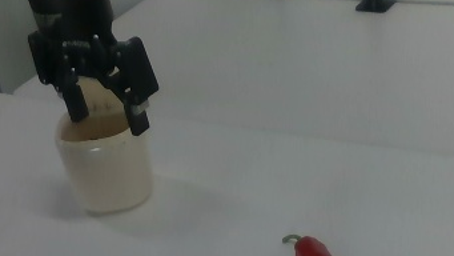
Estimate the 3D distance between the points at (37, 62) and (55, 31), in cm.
9.8
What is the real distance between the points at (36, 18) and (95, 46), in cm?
6.1
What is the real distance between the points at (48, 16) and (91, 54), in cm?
5.7
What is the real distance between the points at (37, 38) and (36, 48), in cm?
1.2
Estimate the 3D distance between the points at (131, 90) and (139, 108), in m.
0.03
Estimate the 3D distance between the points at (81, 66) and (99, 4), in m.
0.07
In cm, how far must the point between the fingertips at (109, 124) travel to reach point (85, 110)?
4.4
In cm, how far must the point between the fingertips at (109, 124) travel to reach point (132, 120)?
5.4
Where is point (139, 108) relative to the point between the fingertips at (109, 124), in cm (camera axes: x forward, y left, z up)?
-4.9, -3.9, 1.3
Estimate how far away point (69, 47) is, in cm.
81.4
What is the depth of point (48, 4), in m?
0.76
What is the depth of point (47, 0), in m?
0.75
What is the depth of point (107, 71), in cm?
81.1
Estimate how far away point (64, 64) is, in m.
0.82
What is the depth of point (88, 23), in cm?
77.2
